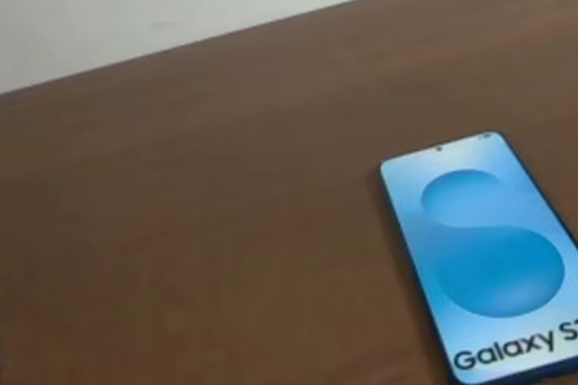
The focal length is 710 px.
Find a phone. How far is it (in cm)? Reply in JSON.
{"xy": [527, 314], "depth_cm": 29.4}
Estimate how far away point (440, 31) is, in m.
0.553
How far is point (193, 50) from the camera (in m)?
0.619
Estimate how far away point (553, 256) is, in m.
0.318
